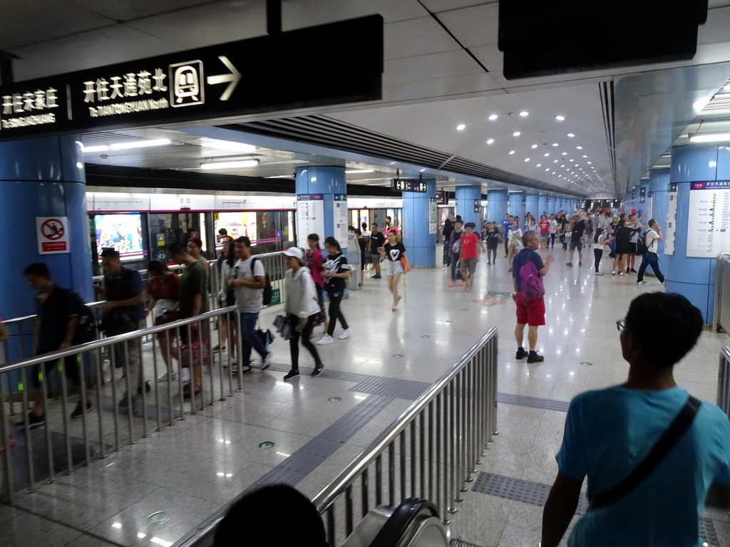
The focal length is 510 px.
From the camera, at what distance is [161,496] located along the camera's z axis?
3.70 m

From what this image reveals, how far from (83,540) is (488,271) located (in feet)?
48.9

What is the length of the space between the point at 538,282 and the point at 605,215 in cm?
1977

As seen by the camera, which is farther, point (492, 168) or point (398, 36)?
point (492, 168)

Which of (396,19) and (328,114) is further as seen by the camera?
(328,114)

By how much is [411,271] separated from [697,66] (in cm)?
1354

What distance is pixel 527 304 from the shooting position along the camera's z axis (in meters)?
6.42

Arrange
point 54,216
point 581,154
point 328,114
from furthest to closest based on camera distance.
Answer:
point 581,154 > point 328,114 > point 54,216

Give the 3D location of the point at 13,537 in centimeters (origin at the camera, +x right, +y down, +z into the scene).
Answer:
(-225, 169, 325)

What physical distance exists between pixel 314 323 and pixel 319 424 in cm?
176

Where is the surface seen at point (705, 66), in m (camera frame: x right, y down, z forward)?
(3.01, -1.83, 4.48)

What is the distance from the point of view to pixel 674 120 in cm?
674

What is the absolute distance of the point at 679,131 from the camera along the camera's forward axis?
24.7 feet

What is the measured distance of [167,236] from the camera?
1366cm

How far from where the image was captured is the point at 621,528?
144cm

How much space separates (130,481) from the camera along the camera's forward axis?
394cm

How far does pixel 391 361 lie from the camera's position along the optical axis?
696 cm

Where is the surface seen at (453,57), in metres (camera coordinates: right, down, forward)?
(0.81, -1.97, 4.62)

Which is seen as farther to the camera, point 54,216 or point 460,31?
point 54,216

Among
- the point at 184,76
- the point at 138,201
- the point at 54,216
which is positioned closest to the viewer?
the point at 184,76

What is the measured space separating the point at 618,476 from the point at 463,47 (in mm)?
3841

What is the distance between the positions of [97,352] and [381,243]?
11576 millimetres

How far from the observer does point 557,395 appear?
5535mm
